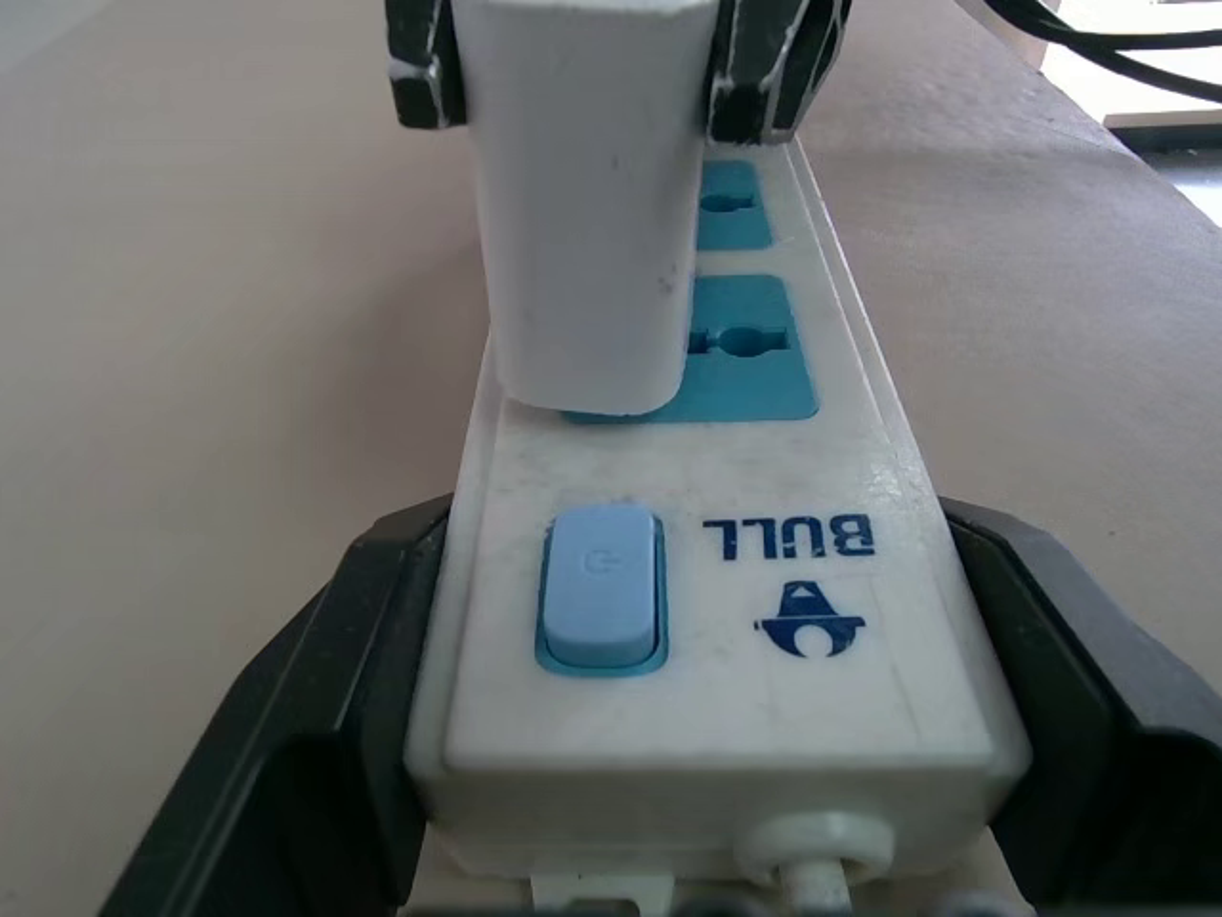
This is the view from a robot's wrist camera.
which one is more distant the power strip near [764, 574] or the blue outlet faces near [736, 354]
the blue outlet faces
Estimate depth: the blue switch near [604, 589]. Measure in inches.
2.9 in
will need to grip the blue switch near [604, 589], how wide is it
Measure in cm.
1.2 cm
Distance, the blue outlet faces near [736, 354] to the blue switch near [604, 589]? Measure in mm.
50 mm
